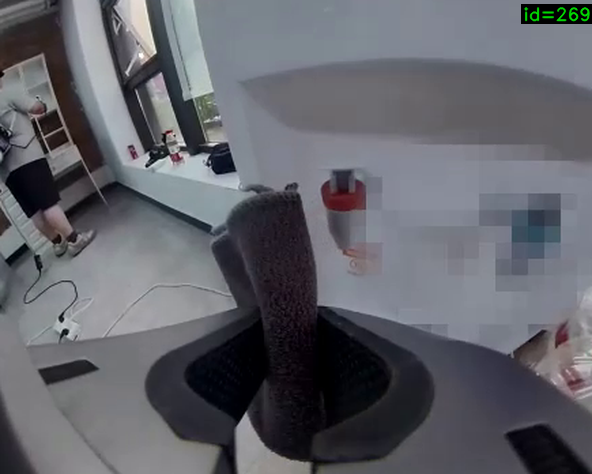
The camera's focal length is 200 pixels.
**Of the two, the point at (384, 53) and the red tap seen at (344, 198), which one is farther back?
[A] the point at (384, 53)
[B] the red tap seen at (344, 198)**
[B]

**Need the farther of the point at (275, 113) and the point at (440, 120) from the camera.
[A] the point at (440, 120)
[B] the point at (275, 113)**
[B]

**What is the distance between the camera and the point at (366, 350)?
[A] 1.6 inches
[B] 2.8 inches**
[B]

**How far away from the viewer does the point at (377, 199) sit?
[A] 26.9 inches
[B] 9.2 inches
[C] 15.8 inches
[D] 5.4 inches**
[D]

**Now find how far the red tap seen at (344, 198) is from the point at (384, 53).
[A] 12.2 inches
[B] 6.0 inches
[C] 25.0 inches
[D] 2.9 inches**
[D]

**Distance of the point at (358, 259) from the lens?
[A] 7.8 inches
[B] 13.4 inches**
[A]

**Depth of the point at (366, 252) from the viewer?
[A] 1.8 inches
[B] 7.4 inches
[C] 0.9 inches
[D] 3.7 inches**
[B]

